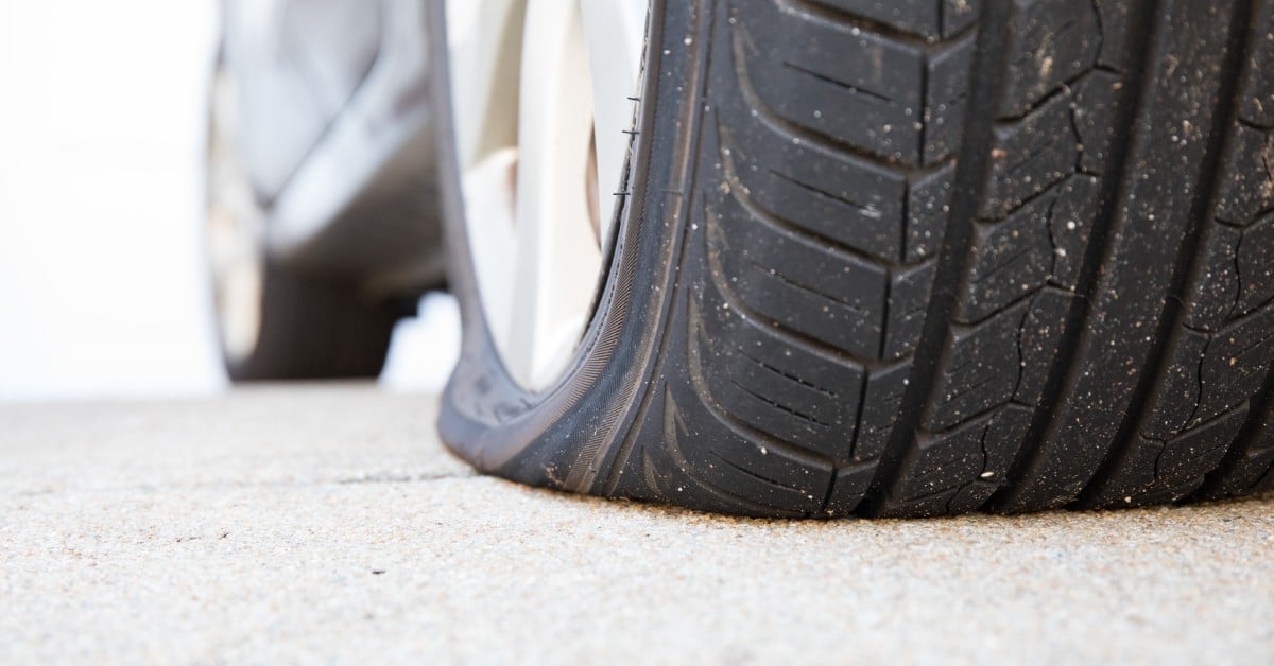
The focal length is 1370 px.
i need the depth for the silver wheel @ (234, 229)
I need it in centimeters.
158.2 cm or so.
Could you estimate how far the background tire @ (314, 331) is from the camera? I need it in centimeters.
I'd estimate 159.7 cm.
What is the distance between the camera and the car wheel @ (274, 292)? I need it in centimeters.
Around 150.0 cm.
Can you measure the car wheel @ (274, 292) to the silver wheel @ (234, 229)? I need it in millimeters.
approx 131 mm
